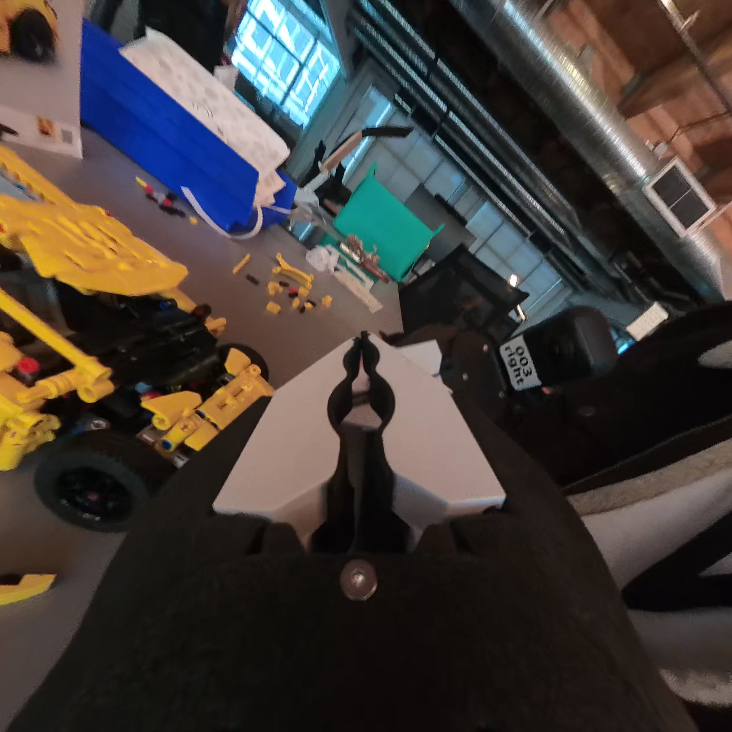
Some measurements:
Question: In the actual world, point (x=564, y=206) is how far from point (x=89, y=64), in inches? Round it.
Answer: 232 inches

Question: camera to point (x=140, y=392) distance pls
Use inches. Round it.
Answer: 6 inches

Question: Between point (x=140, y=392) and point (x=405, y=66), what's the distance, in inches? Round it.
Answer: 269 inches

Question: From the camera, how far is point (x=594, y=132), in inches? Round it.
Answer: 113 inches

Question: Which is the more distant of point (x=351, y=589) and point (x=564, y=206)?
Answer: point (x=564, y=206)

Question: Could you tell me how far apart point (x=29, y=181) and point (x=351, y=589) really are, in inches? Round it.
Answer: 10 inches

